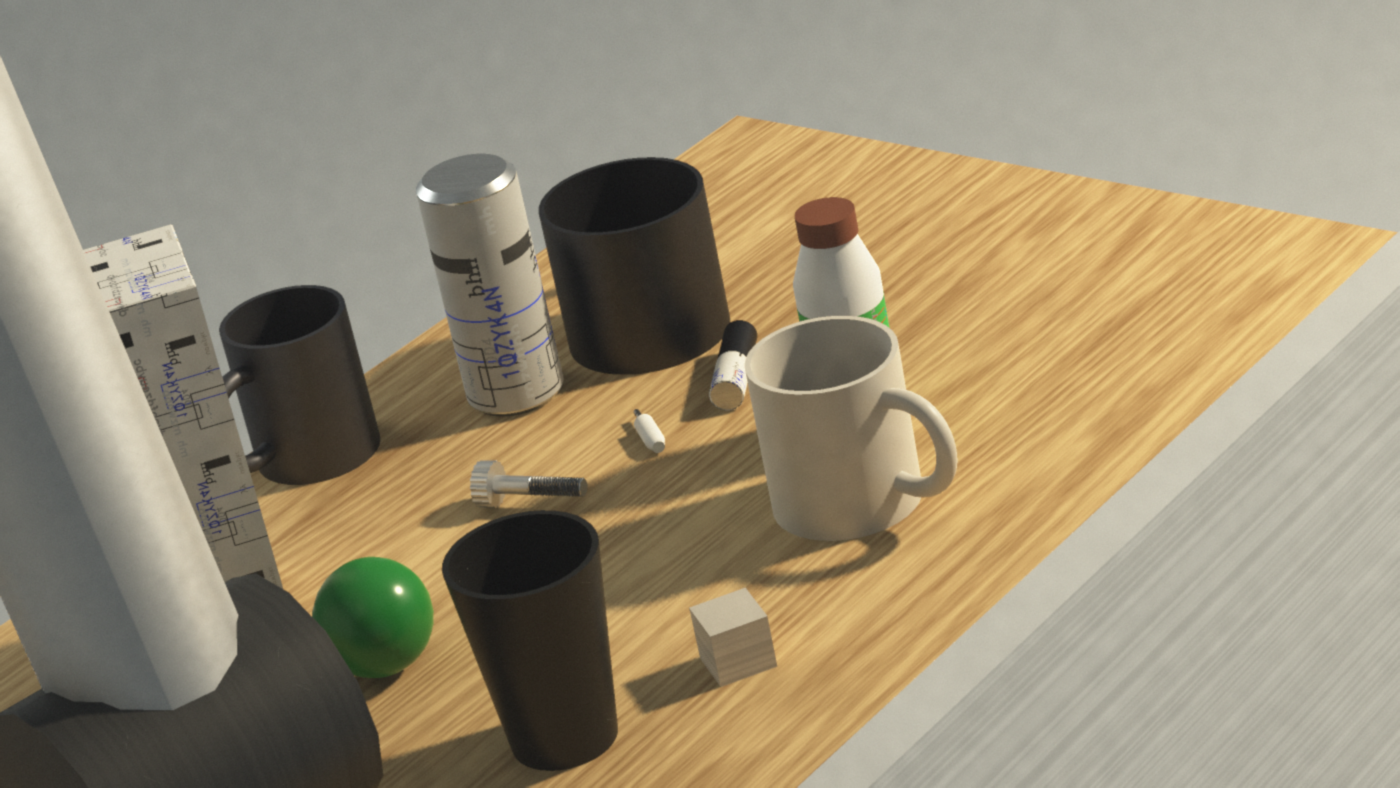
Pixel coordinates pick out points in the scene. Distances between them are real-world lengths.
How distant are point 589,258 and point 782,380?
0.556ft

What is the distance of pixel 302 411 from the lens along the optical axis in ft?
5.43

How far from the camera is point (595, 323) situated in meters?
1.71

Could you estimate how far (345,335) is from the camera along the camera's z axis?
1.66 metres

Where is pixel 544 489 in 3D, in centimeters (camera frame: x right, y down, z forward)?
(-7.8, 4.8, 160.5)

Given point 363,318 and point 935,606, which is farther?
point 363,318

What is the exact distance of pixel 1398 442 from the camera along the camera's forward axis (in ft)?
3.91

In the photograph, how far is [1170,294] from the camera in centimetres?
168.9

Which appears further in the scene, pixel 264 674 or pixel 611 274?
pixel 611 274

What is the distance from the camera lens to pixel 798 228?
156.8 cm

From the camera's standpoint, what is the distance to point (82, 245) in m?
3.78

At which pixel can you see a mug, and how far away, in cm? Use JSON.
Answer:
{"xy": [842, 432], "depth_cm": 150.8}

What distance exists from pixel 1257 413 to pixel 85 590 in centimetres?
44.5

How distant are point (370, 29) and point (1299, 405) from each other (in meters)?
3.19

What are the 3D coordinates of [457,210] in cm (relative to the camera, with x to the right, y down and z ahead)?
(-12.4, -9.4, 163.8)

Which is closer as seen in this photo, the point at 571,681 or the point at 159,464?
the point at 159,464

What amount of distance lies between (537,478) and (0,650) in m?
0.28

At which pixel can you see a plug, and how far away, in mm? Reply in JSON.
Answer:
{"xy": [649, 432], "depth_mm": 1640}

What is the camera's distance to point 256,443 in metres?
1.68
